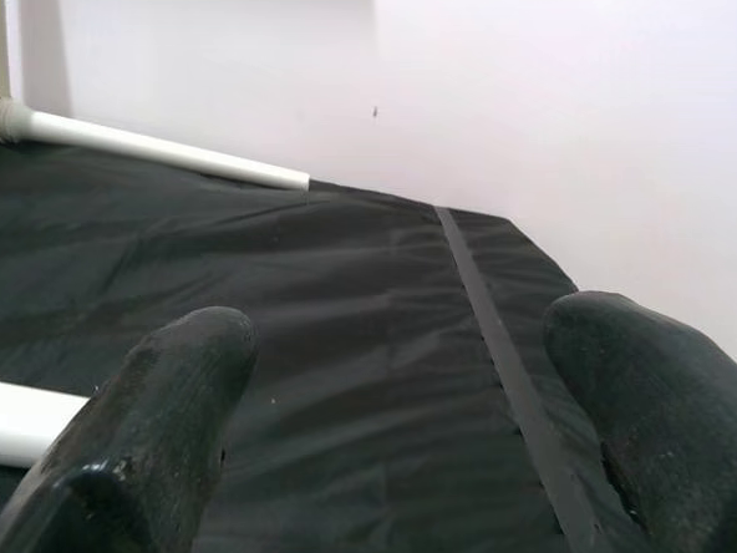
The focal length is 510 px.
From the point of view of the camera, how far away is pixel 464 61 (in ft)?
2.123

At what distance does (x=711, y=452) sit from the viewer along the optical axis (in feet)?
0.202

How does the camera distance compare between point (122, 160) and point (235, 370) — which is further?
point (122, 160)

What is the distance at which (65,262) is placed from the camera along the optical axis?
33.7 centimetres

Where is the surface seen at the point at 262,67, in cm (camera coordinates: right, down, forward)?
(-14.1, -27.6, 65.8)

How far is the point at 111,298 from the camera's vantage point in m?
0.307

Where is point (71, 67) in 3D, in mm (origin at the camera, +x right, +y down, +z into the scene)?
(-403, -283, 667)

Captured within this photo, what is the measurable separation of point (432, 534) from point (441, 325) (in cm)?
18.9

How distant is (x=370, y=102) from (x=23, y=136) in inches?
17.02

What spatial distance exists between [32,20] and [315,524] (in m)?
0.760

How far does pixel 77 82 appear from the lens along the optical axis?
67.3 centimetres

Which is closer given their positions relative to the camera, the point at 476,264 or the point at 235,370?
the point at 235,370

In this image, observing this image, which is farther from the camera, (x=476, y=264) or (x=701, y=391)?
(x=476, y=264)

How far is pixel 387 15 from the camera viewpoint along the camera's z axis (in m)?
0.633

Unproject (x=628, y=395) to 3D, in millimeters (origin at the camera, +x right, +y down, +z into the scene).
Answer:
(39, 18, 76)

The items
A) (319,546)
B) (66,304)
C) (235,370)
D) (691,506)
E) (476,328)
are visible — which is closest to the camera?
(691,506)

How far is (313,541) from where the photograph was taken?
0.593ft

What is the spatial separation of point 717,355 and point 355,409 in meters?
0.203

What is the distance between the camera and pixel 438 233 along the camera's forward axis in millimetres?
586

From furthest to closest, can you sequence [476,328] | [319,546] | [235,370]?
[476,328], [319,546], [235,370]

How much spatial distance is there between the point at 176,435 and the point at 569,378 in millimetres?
69

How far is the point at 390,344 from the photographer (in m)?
0.330
